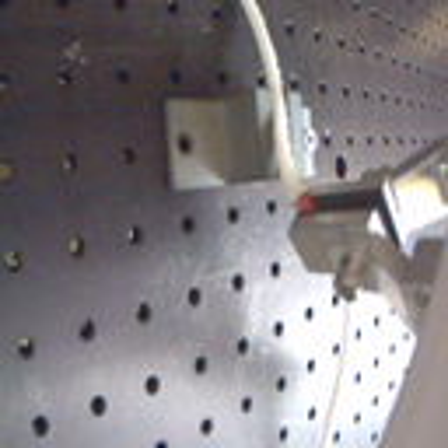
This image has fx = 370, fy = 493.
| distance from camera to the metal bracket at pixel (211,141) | 16 centimeters |
